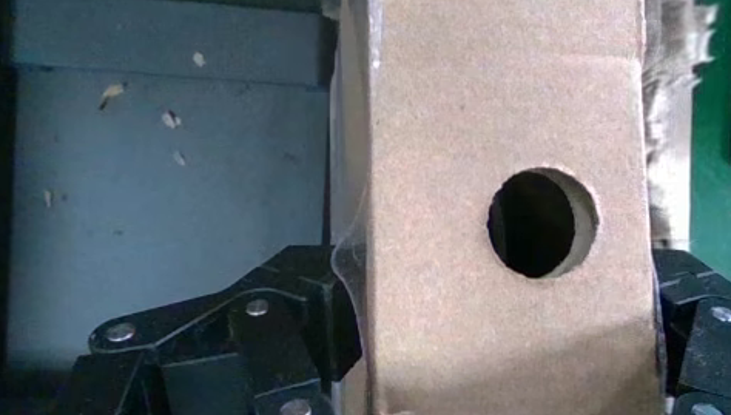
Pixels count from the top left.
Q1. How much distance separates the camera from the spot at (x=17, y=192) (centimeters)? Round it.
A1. 37 cm

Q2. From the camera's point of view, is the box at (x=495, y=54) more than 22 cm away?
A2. No

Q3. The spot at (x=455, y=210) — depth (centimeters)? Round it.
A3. 11 cm

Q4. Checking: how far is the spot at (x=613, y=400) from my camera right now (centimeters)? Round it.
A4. 11 cm

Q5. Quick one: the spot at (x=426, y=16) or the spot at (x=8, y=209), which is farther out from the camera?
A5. The spot at (x=8, y=209)

